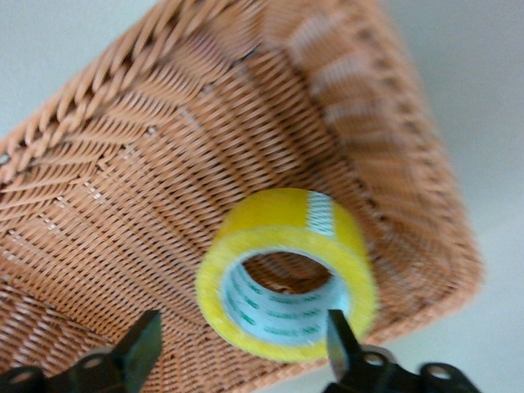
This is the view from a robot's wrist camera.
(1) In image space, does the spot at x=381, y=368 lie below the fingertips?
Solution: yes
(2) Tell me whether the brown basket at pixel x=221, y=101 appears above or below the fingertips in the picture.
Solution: above
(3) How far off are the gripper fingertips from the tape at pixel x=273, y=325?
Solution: 67 millimeters
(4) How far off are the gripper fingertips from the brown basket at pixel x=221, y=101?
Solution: 122 millimeters
